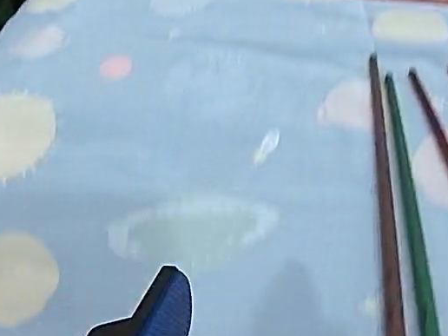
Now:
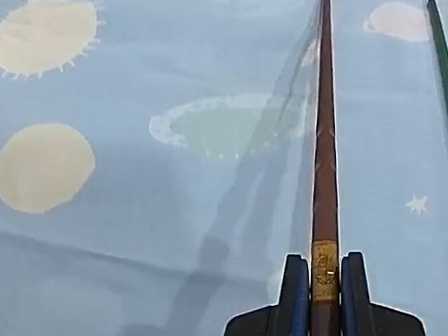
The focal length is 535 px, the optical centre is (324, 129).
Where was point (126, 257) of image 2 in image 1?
out of view
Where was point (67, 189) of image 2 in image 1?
[34, 302]
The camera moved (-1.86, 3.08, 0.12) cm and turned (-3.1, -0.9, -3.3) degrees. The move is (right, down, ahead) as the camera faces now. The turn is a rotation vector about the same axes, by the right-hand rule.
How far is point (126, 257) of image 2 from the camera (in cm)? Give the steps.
Same point in image 1: out of view, so can't triangulate
Estimated depth ≈ 18.0 cm
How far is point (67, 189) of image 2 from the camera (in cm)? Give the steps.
Same point in image 1: (34, 302)
Lens distortion: too large to triangulate
Estimated depth ≈ 19.5 cm
